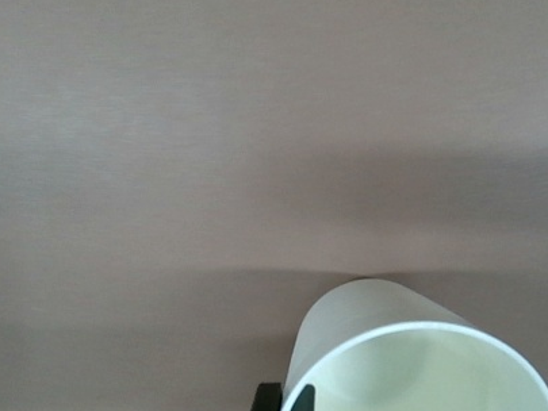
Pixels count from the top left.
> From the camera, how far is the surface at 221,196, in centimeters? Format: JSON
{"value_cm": 21.1}
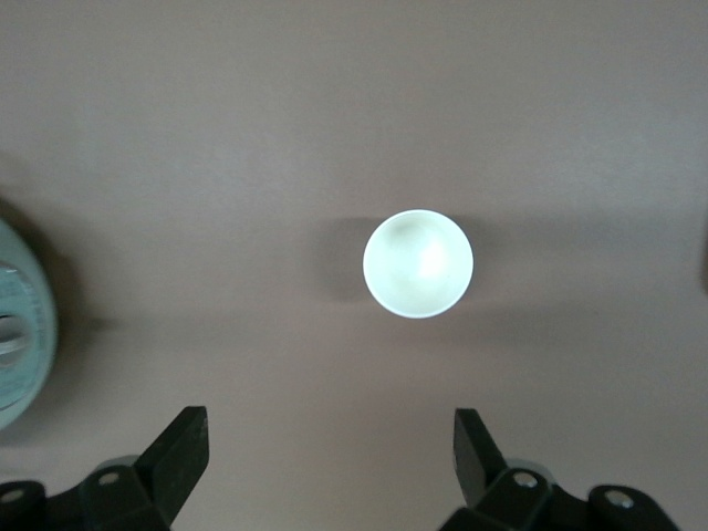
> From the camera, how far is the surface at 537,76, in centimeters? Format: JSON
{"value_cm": 35.7}
